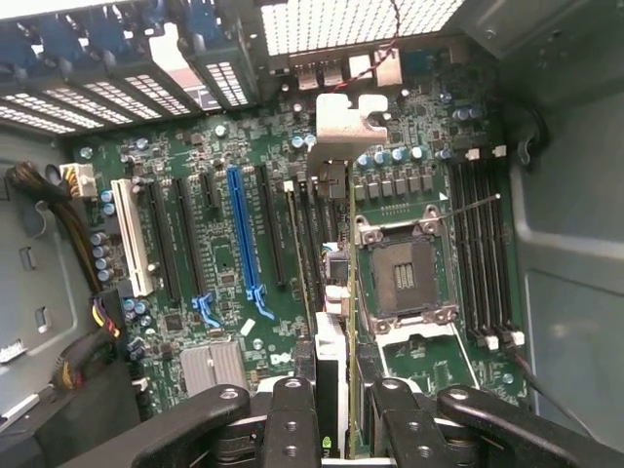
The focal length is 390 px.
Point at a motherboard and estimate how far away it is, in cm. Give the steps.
Location: (215, 231)
Edges: (98, 262), (511, 223)
Apparent span = √((511 − 98)² + (262 − 223)²) = 415 px
Actual span ≈ 31.5 cm
Distance = focal length × actual span / apparent span = 390 × 31.5 / 415 = 29.6 cm
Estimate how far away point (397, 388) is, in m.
0.107
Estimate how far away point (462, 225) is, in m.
0.294
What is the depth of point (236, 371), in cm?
29.3
